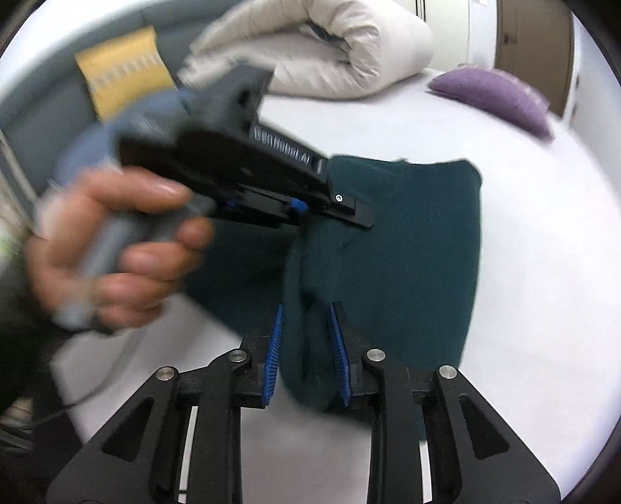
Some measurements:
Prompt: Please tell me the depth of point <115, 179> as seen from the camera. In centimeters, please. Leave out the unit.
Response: 9

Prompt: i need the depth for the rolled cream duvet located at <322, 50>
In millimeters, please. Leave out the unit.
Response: 471

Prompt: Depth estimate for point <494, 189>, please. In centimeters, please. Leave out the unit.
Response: 28

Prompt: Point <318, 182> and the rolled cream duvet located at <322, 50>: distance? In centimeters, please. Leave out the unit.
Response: 60

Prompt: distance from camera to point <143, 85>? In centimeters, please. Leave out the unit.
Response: 69

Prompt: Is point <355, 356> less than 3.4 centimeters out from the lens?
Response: no

